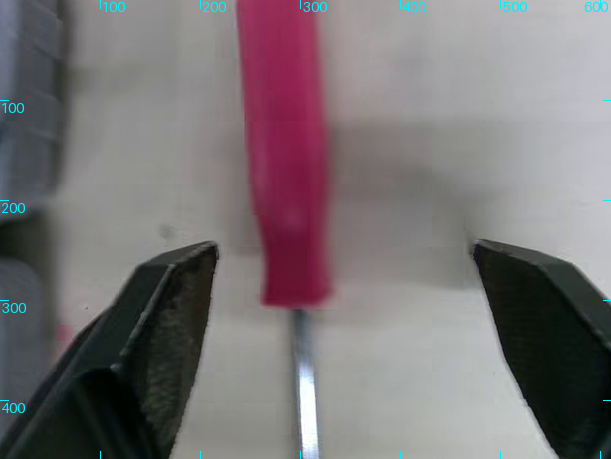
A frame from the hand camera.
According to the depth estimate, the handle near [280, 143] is 9.1 cm from the camera.
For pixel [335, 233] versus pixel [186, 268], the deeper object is pixel [335, 233].
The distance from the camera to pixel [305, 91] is 9.1 cm.
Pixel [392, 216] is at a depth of 10.6 cm.
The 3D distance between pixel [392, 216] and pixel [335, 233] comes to 1.6 cm.
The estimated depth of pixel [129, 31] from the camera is 11.5 cm.
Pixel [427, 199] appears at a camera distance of 10.4 cm.
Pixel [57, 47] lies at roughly 11.5 cm from the camera.
